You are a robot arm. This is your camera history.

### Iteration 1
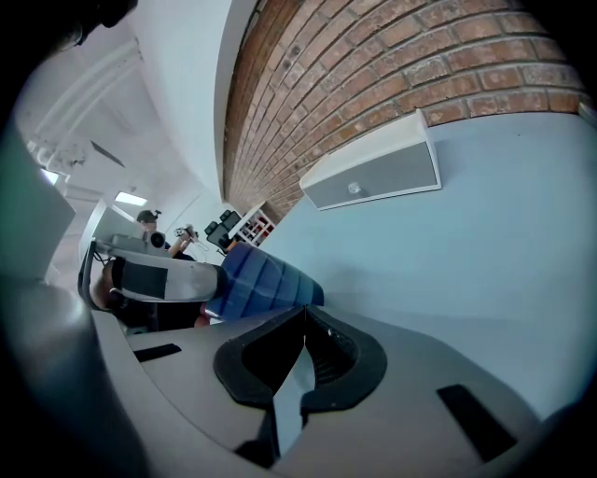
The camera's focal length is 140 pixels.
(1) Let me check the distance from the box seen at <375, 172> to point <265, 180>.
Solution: approximately 1196 mm
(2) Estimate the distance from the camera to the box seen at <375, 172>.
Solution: approximately 173 mm
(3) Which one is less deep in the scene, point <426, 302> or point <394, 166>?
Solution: point <426, 302>
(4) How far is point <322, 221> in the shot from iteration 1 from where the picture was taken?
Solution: approximately 284 mm
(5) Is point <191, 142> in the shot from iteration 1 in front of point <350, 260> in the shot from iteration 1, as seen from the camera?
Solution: no

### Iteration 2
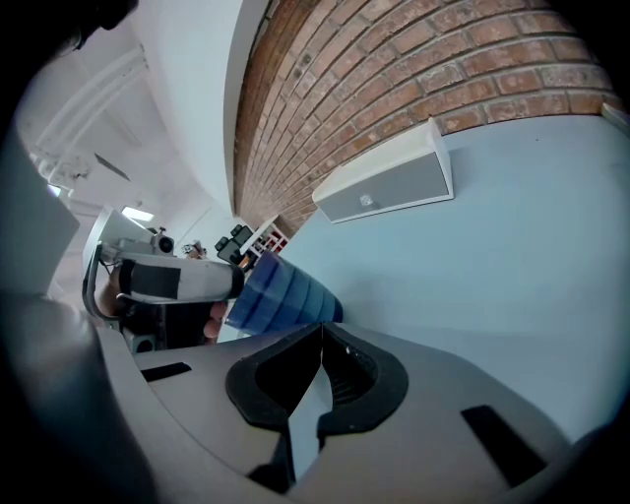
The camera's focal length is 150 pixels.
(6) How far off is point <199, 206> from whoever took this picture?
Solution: approximately 3384 mm
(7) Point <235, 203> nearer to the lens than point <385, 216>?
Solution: no
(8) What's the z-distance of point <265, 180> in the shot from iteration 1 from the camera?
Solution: approximately 1200 mm
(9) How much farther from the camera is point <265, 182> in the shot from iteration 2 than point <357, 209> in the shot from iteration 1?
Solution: 974 mm

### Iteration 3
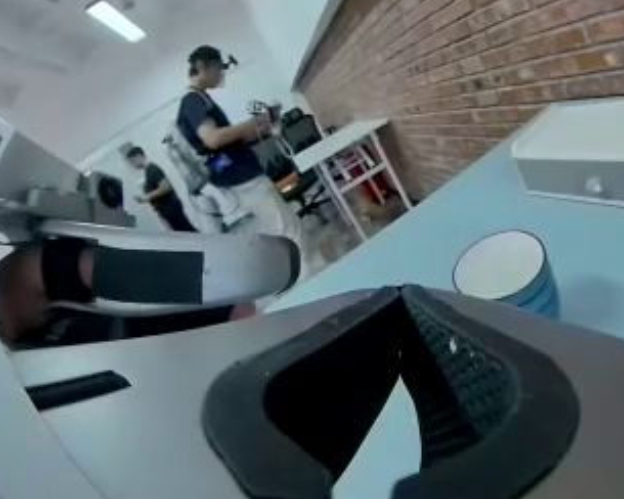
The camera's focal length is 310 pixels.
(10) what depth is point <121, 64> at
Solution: approximately 3925 mm
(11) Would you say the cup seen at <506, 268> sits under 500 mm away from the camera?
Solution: yes
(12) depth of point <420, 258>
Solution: approximately 444 mm
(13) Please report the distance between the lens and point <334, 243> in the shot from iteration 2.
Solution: approximately 276 mm
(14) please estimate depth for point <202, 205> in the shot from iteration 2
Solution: approximately 3407 mm
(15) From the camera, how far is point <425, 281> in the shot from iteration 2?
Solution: approximately 116 mm
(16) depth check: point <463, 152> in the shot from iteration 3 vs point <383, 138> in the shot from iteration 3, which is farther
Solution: point <383, 138> in the shot from iteration 3
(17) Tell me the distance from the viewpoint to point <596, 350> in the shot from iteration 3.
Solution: approximately 61 mm
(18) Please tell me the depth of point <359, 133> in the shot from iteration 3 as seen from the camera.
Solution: approximately 1774 mm
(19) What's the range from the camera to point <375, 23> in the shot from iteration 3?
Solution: approximately 1072 mm
